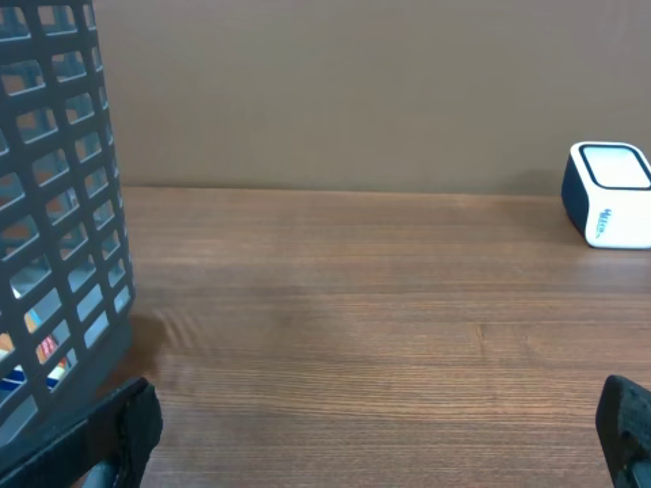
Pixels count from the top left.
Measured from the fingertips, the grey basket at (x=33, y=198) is 22.1 centimetres away.
